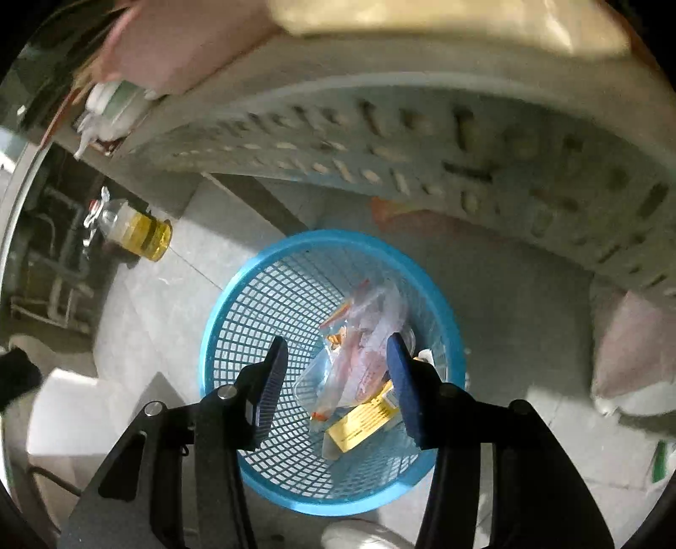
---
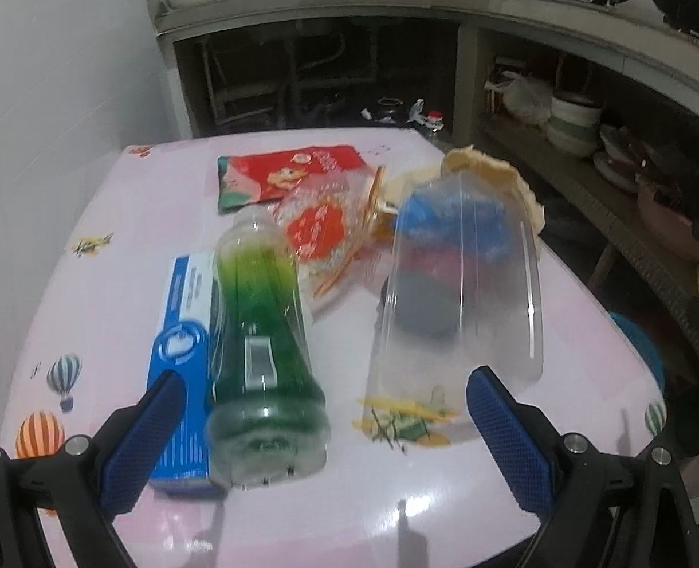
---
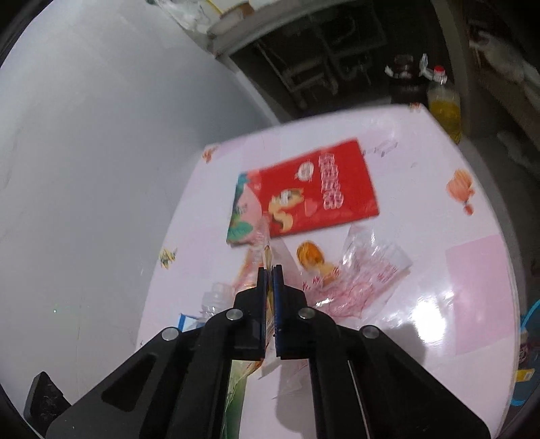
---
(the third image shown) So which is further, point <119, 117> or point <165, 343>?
point <119, 117>
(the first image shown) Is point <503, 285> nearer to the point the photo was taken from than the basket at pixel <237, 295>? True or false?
false
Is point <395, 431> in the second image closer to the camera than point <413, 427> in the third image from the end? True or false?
false
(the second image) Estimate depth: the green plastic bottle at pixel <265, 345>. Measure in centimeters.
18.7 centimeters
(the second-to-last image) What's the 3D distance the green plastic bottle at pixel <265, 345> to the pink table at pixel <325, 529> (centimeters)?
11.6 centimeters
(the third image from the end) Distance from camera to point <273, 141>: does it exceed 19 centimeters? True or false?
false
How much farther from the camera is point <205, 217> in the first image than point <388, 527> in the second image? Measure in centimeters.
54.8 centimeters
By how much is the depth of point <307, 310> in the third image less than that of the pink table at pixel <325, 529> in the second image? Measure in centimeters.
9.2 centimeters
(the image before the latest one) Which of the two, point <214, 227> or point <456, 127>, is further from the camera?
point <456, 127>
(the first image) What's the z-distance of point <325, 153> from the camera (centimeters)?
9.4 centimeters
